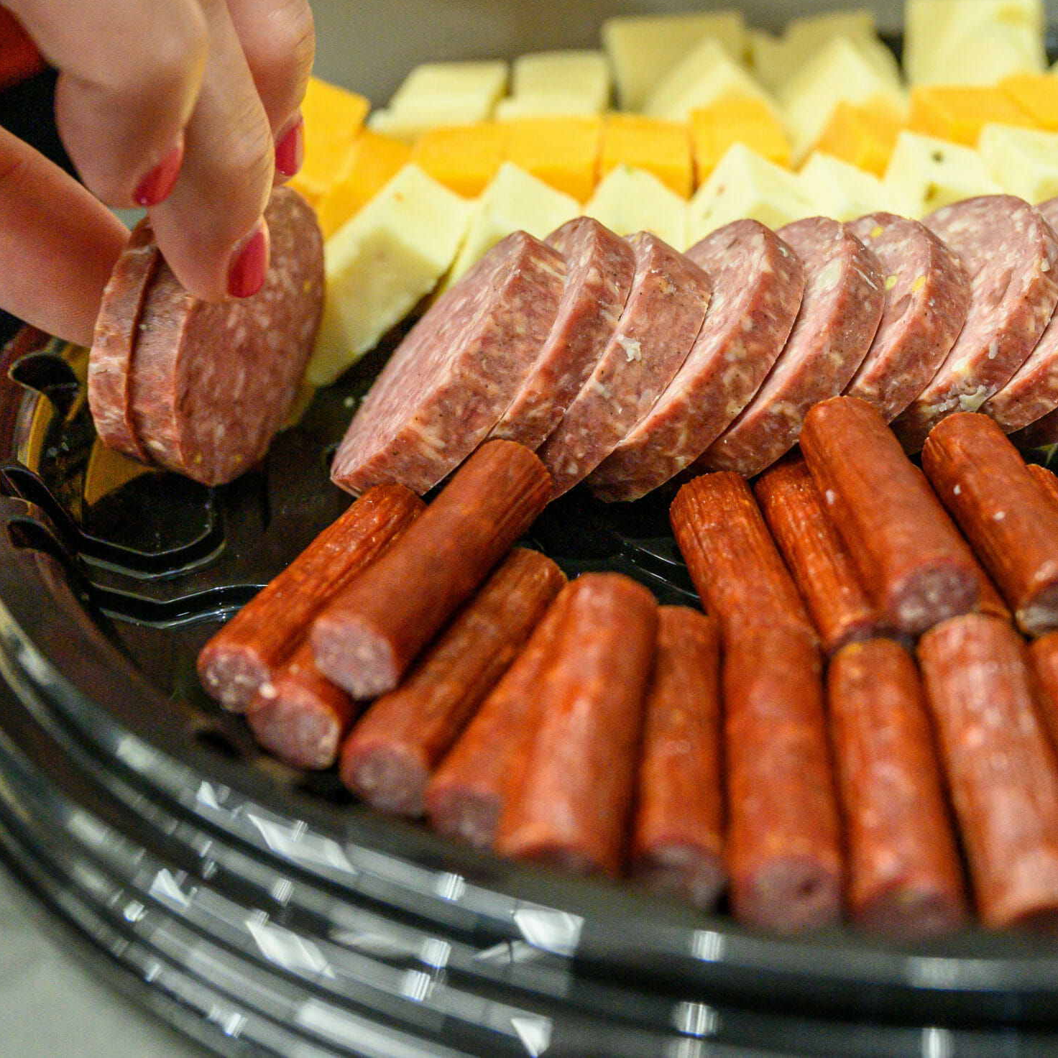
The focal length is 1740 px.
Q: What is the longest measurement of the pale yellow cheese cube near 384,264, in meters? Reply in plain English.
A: A ruler laid along the pale yellow cheese cube near 384,264 would read about 0.035 m.
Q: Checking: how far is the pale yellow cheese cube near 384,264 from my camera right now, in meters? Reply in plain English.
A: In this image, the depth of the pale yellow cheese cube near 384,264 is roughly 0.257 m.
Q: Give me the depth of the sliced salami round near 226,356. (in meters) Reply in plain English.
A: The distance between the lens and the sliced salami round near 226,356 is 0.228 m.
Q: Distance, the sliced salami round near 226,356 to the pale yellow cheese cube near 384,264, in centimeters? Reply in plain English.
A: Going straight from the sliced salami round near 226,356 to the pale yellow cheese cube near 384,264 covers 3.6 cm.
